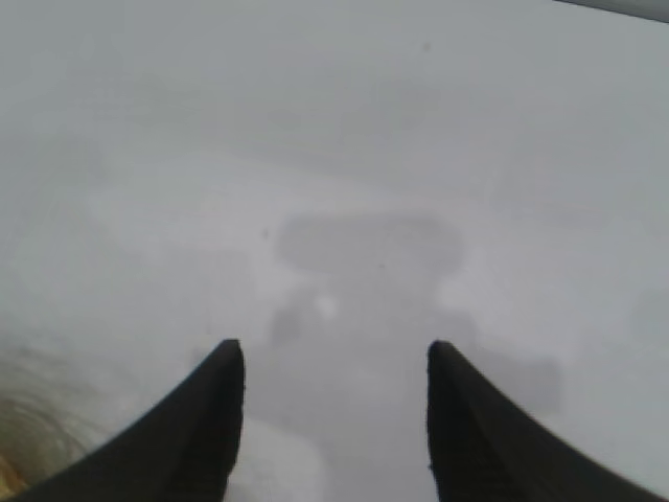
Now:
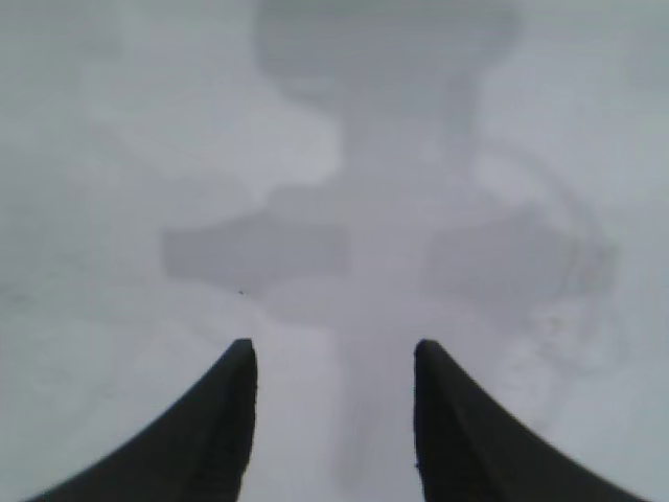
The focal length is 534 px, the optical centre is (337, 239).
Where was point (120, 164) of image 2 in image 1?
[335, 354]
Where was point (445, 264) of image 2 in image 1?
out of view
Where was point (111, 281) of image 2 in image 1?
[302, 459]
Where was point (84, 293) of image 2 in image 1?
[274, 466]
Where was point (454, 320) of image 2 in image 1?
out of view
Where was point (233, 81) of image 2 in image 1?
[443, 303]
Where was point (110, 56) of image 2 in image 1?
[347, 269]
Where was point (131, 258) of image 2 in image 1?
[325, 439]
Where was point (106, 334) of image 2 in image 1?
out of view
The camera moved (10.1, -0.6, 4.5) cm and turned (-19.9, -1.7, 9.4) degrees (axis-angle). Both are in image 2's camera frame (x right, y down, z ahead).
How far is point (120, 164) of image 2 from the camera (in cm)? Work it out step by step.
In image 1: (335, 354)
Lens distortion: small
Corrected for the turn = (335, 354) rotated by (19.9, 1.7, -9.4) degrees = (354, 165)
Parallax in x = 354 − 120 = 234 px
Pixels from centre = 354 − 337 = 17 px
Depth = (focal length × move right − pixels from centre × move ahead) / parallax = (534 × 10.1 − 17 × 4.5) / 234 = (5393.4 − 76.5) / 234 = 5316.9 / 234 = 22.7 cm
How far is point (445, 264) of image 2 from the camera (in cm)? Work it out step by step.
In image 1: out of view, so can't triangulate
Depth by eye ≈ 22.5 cm
